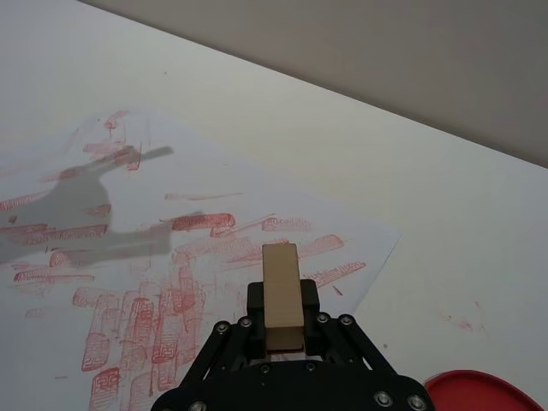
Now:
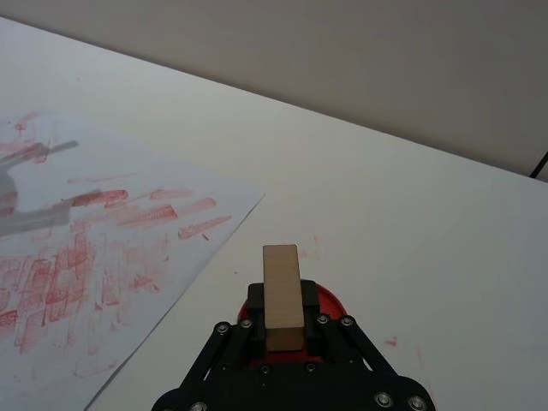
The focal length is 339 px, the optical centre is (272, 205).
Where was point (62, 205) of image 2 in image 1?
[160, 228]
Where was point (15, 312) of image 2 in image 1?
[117, 371]
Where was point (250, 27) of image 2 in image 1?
[376, 29]
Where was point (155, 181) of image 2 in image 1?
[265, 207]
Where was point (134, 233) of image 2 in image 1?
[249, 274]
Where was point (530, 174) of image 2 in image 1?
out of view
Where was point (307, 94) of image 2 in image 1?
[434, 112]
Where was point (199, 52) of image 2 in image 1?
[303, 53]
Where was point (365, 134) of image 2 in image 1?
[510, 168]
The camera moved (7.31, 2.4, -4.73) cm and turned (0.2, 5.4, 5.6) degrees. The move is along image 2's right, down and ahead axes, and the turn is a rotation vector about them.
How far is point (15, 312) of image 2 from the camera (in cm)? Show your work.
In image 1: (117, 371)
Lens distortion: small
With the camera's turn undone = (117, 371) rotated by (-0.2, -5.4, -5.6) degrees = (95, 397)
Shift in y = 397 - 312 = 85 px
Pixels from centre = 397 - 205 = 192 px
Depth = (focal length * move down - pixels from centre * move ahead) / shift = (339 * 2.4 - 192 * (-4.73)) / 85 = (813.6 - (-908.16)) / 85 = 1721.76 / 85 = 20.3 cm
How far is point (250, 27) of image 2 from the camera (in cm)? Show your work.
In image 1: (376, 29)
Lens distortion: small
With the camera's turn undone = (376, 29) rotated by (-0.2, -5.4, -5.6) degrees = (325, 27)
Shift in x = 325 - 250 = 75 px
Pixels from centre = 325 - 272 = 53 px
Depth = (focal length * move right - pixels from centre * move ahead) / shift = (339 * 7.31 - 53 * (-4.73)) / 75 = (2478.09 - (-250.69)) / 75 = 2728.78 / 75 = 36.4 cm
